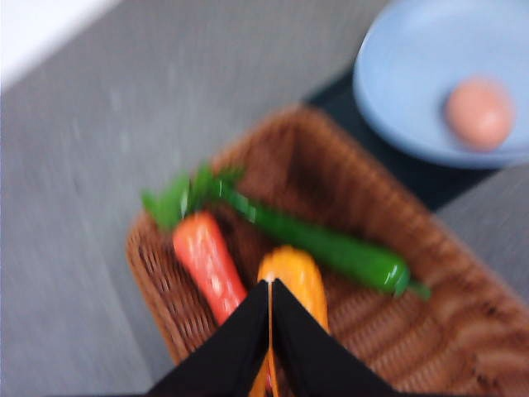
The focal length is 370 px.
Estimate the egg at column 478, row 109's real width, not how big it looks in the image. 6 cm
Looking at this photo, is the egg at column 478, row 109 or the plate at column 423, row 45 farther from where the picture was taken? The plate
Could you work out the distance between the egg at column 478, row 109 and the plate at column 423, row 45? 10 cm
